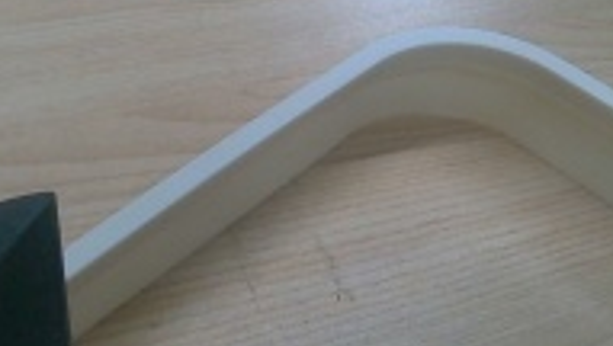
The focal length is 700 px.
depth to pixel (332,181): 19.1 cm
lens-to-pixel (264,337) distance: 16.0 cm
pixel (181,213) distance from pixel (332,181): 5.0 cm
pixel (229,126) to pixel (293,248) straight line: 4.4 cm
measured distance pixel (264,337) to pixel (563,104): 9.7 cm
